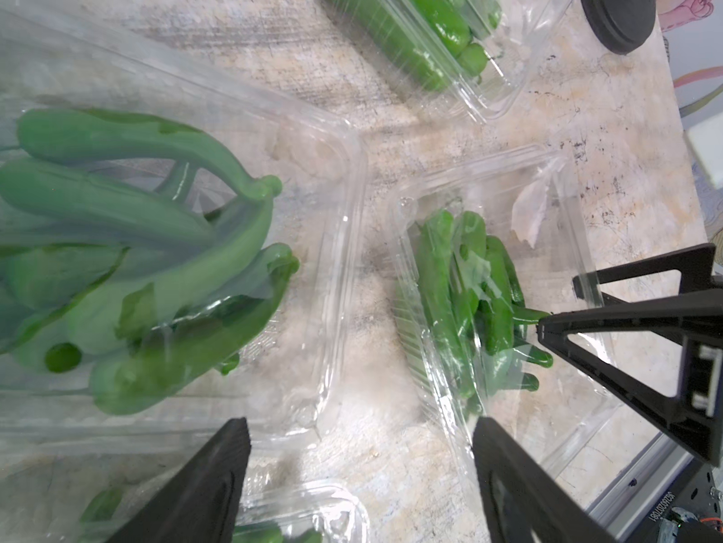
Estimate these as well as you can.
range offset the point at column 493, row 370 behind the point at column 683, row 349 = 57 mm
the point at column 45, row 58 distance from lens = 141 mm
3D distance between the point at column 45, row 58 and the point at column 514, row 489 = 244 mm
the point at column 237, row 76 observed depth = 174 mm
